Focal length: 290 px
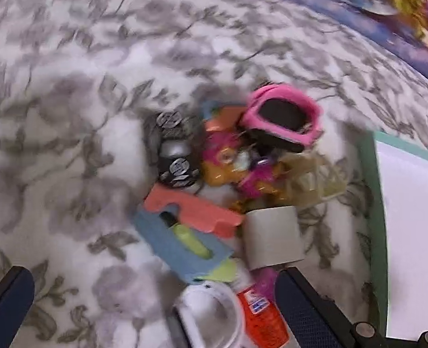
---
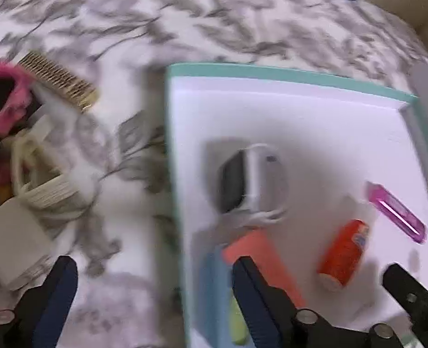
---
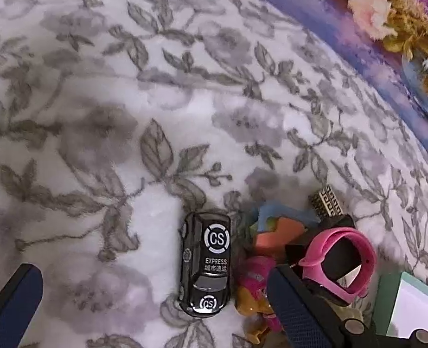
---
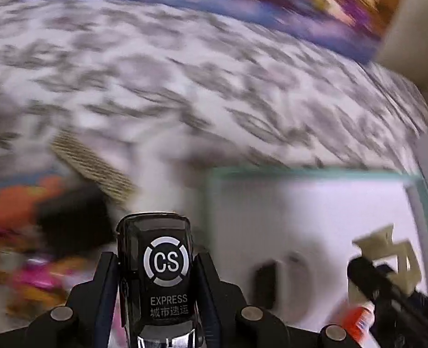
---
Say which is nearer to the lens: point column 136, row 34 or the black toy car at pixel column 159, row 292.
black toy car at pixel column 159, row 292
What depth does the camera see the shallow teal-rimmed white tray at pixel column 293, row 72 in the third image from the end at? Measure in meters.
0.218
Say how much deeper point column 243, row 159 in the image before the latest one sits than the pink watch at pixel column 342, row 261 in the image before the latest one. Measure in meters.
0.062
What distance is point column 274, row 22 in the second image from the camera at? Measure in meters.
0.284
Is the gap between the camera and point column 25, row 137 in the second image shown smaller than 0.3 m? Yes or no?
yes
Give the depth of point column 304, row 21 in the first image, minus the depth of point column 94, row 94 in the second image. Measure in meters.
0.199
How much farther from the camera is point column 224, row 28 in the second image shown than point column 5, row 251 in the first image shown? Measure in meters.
0.091
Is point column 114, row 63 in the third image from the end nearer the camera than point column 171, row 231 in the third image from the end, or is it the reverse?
point column 171, row 231 in the third image from the end
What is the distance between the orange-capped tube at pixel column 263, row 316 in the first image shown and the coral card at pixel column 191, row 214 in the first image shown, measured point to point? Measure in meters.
0.088
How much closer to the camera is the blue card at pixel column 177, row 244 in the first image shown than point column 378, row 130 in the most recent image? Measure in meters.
0.169
